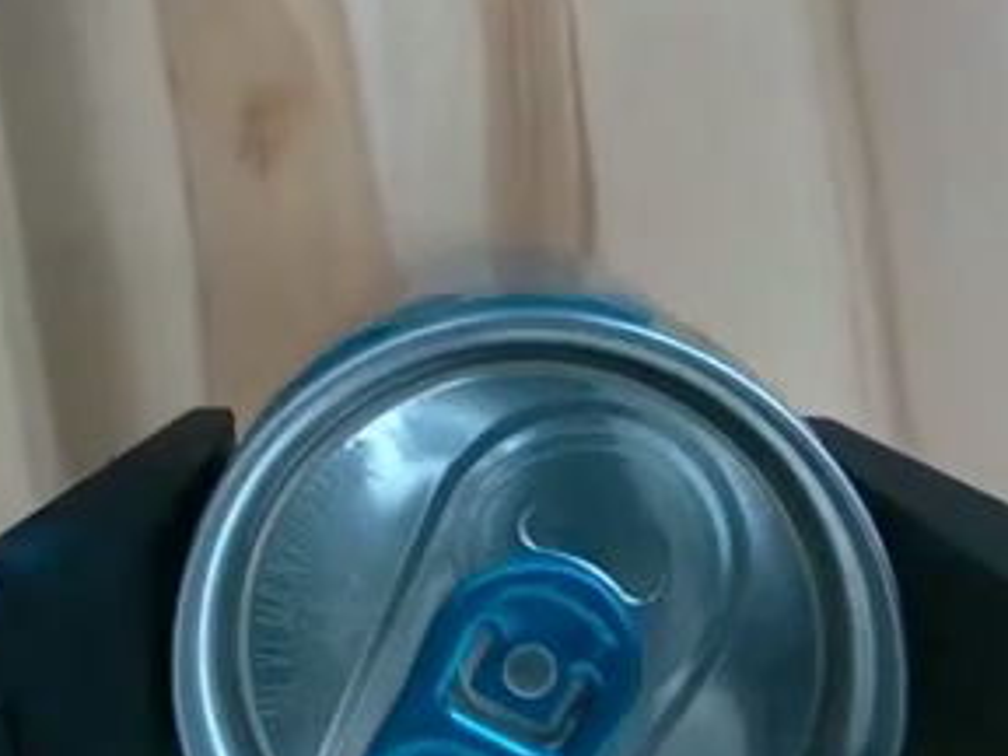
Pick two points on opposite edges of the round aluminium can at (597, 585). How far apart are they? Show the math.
Actual size ≈ 5.2 cm
Opposite edges: (187, 582), (894, 588)
Apparent size = √((894 - 187)² + (588 - 582)²) = 707 px
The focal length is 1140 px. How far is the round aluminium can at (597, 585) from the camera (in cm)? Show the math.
Distance from the camera = focal length · actual size / apparent size = 1140 · 5.2 / 707 = 8.4 cm
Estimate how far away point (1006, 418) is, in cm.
22.8
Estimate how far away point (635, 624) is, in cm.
8.0
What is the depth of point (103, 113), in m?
0.241
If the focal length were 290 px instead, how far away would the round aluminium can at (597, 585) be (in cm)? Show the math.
Distance from the camera = focal length · actual size / apparent size = 290 · 5.2 / 707 = 2.1 cm
